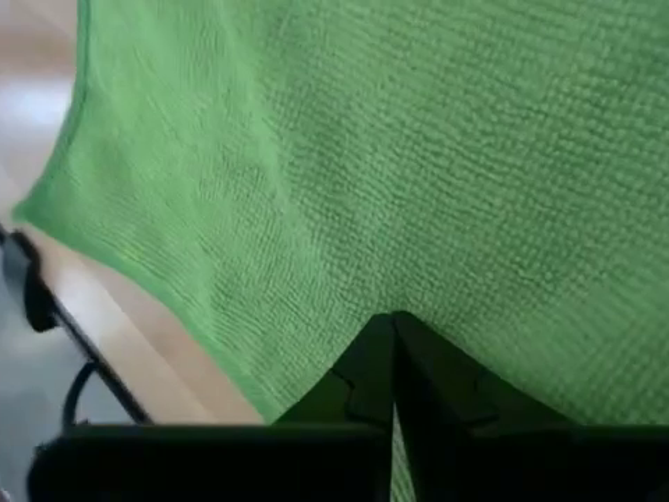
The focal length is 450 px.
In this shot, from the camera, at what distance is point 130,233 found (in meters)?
0.178

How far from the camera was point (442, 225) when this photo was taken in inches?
3.80

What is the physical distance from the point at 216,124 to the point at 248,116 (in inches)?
0.59

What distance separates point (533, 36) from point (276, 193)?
7.1cm

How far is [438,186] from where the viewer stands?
95 mm

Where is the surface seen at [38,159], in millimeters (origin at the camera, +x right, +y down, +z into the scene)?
(-138, -43, 212)

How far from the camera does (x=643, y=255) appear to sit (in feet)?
0.248

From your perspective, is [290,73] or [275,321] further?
[275,321]

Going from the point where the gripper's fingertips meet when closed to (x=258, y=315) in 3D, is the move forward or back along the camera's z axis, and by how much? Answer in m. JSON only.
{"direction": "forward", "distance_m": 0.036}

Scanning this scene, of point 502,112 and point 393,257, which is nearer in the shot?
point 502,112

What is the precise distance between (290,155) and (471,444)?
3.26 inches

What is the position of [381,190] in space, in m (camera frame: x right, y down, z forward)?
(0.011, -0.014, 0.104)

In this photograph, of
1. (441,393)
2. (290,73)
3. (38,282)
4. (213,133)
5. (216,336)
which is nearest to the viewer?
(441,393)

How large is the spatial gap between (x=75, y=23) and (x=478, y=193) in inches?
6.19

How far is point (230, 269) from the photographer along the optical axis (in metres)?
0.146

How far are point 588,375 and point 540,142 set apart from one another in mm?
45

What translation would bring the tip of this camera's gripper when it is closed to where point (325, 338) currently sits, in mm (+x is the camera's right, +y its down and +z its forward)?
(-16, 5, 19)

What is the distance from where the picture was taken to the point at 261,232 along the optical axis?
133mm

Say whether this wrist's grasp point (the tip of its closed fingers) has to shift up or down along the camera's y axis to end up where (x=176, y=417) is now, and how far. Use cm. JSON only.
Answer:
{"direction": "down", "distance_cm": 5.4}

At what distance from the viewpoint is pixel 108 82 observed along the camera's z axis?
0.161 metres

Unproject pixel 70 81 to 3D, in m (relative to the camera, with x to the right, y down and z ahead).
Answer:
(-0.101, -0.065, 0.175)

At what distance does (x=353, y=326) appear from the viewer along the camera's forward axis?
0.120 meters

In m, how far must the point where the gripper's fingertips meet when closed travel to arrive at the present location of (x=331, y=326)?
0.022

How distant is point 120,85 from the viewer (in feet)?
0.514

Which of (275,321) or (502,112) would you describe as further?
(275,321)

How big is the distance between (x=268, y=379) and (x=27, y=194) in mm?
173

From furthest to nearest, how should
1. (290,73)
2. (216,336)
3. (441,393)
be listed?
(216,336)
(290,73)
(441,393)
